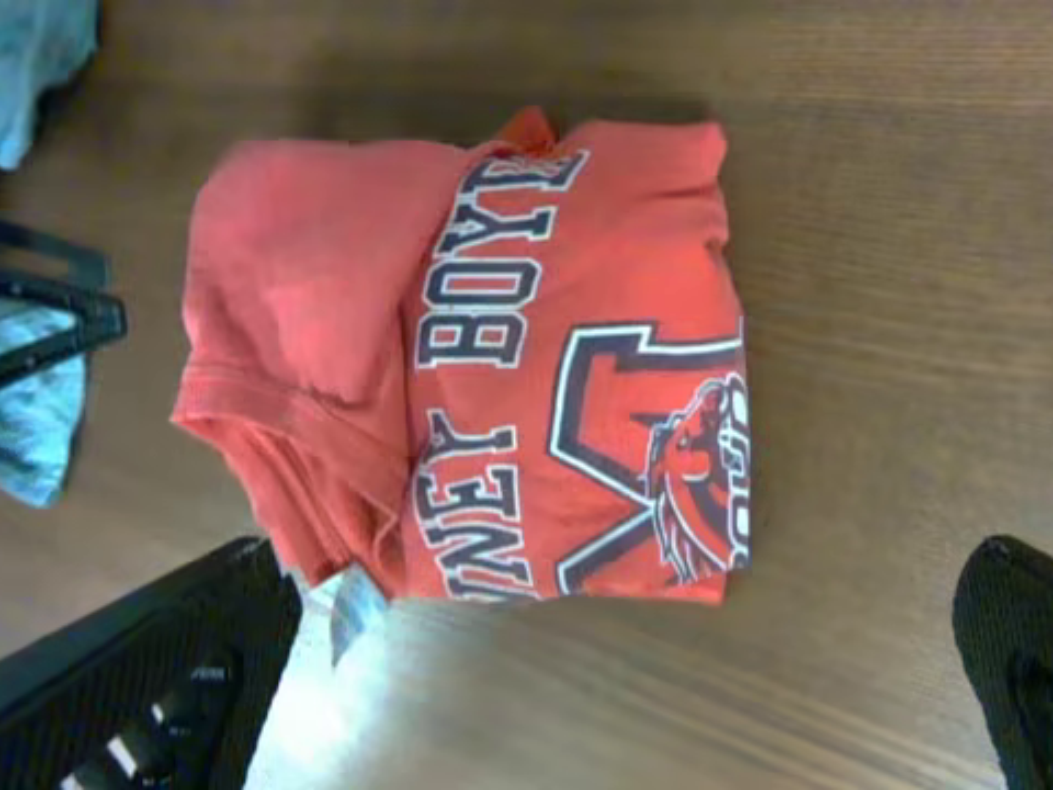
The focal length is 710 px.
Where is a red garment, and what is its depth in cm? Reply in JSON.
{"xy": [461, 396], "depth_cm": 25.8}
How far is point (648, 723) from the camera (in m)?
0.315
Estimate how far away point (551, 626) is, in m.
0.333
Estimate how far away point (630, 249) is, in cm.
25.0
